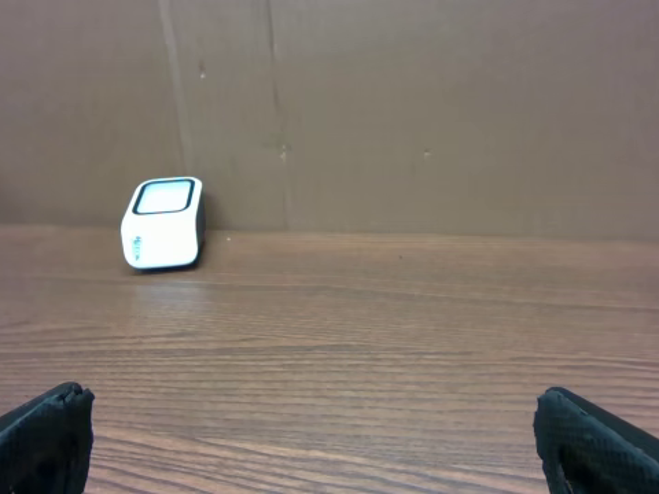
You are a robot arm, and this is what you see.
measured depth of pixel <617, 323>:
42.5 centimeters
pixel <604, 349> z distance from camera:
39.2 centimeters
farther target (pixel <501, 65>, pixel <228, 244>):
Pixel <228, 244>
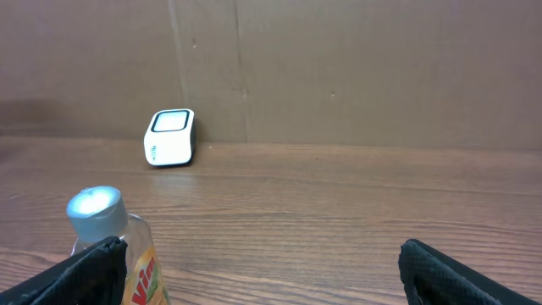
measured depth of pixel <494, 68>:
50.7 centimeters
pixel <108, 230> z distance from camera:
17.4 centimeters
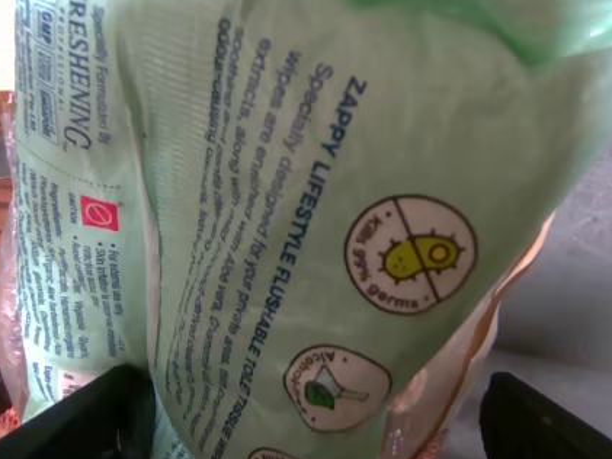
measured depth of pixel <131, 195>:
6.9 centimeters
pixel <179, 347> z distance from camera:
7.1 centimeters
